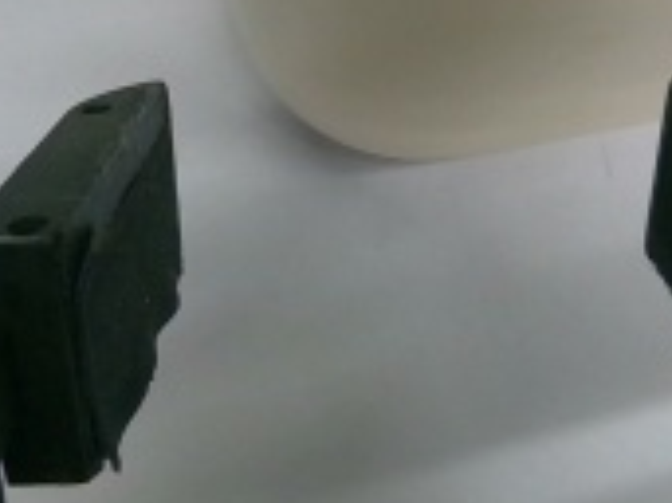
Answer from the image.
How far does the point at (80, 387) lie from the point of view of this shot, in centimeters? 8 centimeters
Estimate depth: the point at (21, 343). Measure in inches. 3 inches
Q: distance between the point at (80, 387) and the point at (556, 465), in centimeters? 10 centimeters
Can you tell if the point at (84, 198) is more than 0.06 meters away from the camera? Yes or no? yes
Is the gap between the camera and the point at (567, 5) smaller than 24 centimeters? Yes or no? yes
